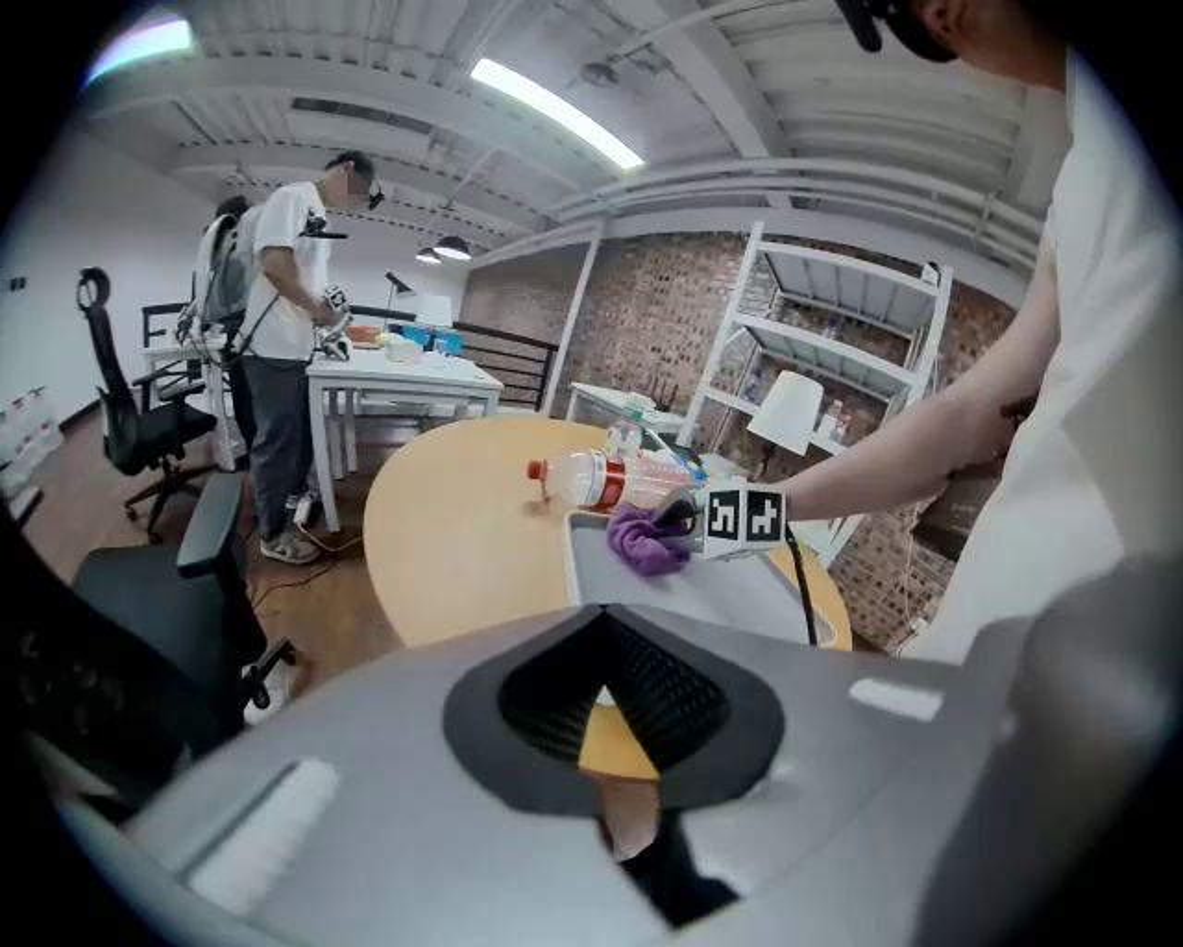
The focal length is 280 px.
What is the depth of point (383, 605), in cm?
21.2
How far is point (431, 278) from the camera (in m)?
4.171
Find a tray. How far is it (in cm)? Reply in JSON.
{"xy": [745, 592], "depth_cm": 37.6}
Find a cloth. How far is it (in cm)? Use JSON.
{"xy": [634, 537], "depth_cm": 38.0}
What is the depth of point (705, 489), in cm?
30.9
